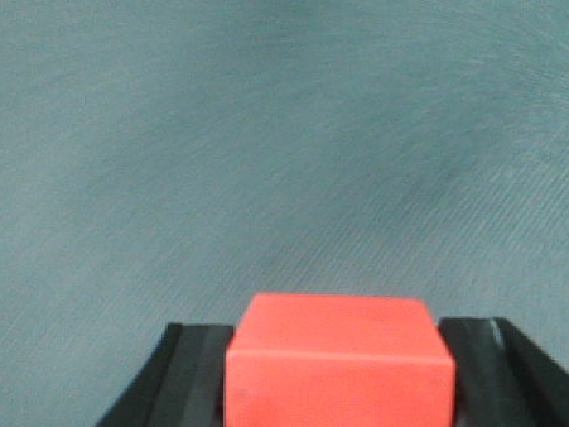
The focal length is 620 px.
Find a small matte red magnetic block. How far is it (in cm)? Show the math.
Pixel: (342, 382)
Edge pixels: (225, 406), (452, 406)
Apparent span = 452 - 225 = 227 px
Physical span ≈ 3.4 cm
Depth = focal length × physical span / apparent span = 620 × 3.4 / 227 = 9.3 cm
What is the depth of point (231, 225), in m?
0.261
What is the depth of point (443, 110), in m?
0.264
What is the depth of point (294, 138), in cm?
26.5
